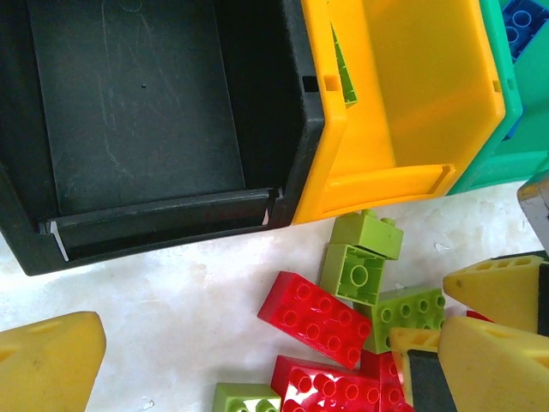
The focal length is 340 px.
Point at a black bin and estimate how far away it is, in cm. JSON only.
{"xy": [163, 120], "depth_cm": 18.8}
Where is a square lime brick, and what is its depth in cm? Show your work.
Position in the image: (352, 269)
Opposite edges: (324, 266), (380, 280)
Apparent span = √((380 - 324)² + (280 - 266)²) = 58 px
True span ≈ 3.6 cm
Distance = focal length × true span / apparent span = 340 × 3.6 / 58 = 21.1 cm
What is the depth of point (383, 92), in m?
0.252
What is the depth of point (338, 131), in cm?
14.3
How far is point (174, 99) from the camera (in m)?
0.192
